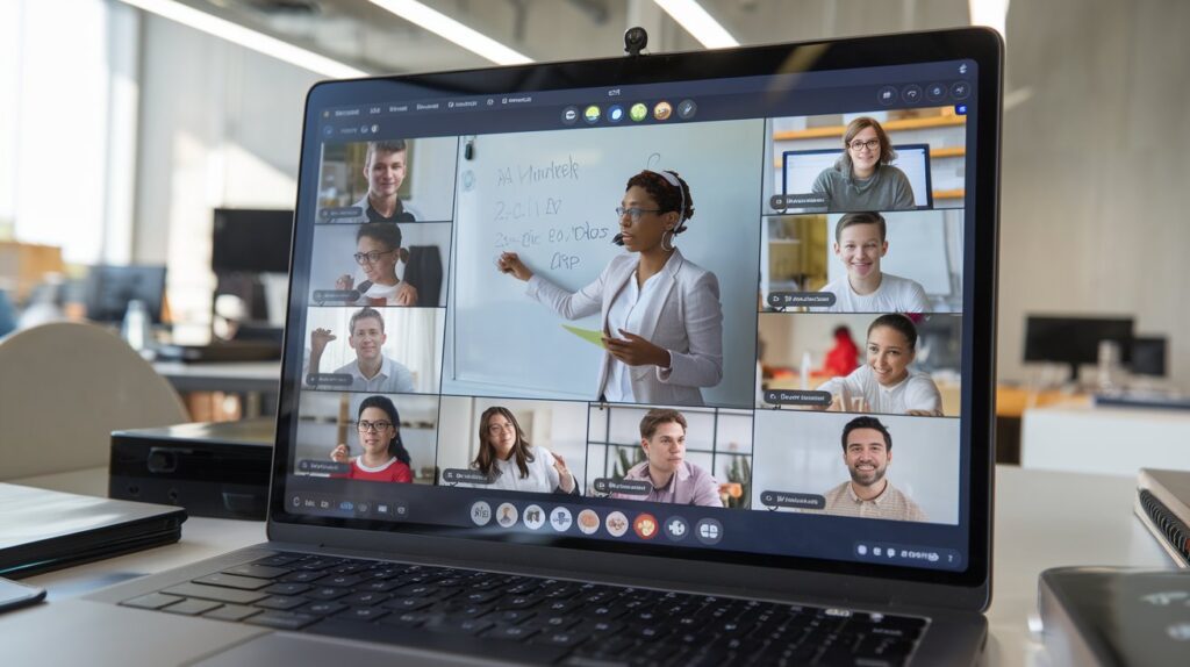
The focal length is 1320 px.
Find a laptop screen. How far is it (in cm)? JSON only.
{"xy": [647, 308], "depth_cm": 60.9}
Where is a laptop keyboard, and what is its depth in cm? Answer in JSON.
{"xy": [531, 614], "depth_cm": 52.8}
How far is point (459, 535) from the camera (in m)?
0.619
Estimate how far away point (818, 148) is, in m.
0.594
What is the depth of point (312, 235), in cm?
67.2
